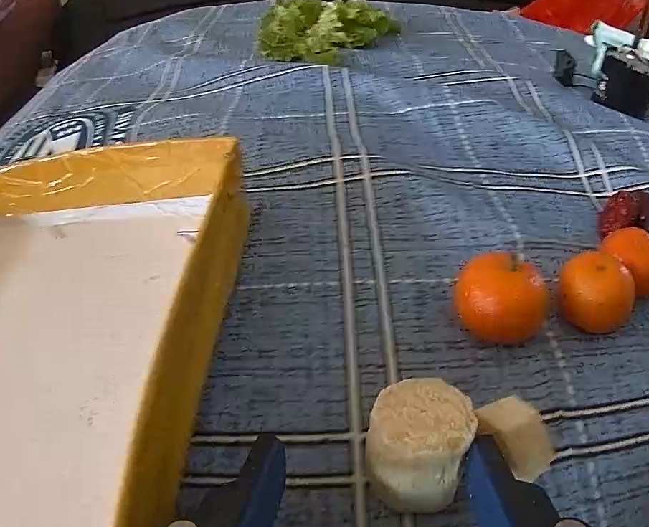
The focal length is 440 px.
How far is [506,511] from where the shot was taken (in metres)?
0.074

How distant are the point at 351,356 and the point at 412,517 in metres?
0.064

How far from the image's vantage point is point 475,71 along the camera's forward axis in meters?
0.345

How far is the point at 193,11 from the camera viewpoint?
538 millimetres

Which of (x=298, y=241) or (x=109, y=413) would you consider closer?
(x=109, y=413)

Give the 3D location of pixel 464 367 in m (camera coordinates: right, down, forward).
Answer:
(0.052, 0.038, 0.156)

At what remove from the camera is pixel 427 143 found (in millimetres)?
268

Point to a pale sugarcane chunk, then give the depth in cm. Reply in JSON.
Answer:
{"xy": [420, 452], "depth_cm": 10.5}

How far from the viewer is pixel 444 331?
0.553 feet

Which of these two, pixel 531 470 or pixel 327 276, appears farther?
pixel 327 276

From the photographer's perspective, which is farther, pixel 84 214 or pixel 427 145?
pixel 427 145

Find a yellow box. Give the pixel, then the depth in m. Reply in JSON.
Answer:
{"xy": [19, 334], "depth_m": 0.176}

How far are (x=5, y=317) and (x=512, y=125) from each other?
321 mm

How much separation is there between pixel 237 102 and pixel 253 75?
0.163 ft

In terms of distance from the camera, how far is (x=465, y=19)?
0.487 metres

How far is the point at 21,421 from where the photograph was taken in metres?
0.143

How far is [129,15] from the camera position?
3.991ft

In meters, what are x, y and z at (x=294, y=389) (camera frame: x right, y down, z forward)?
(-0.011, 0.045, 0.153)
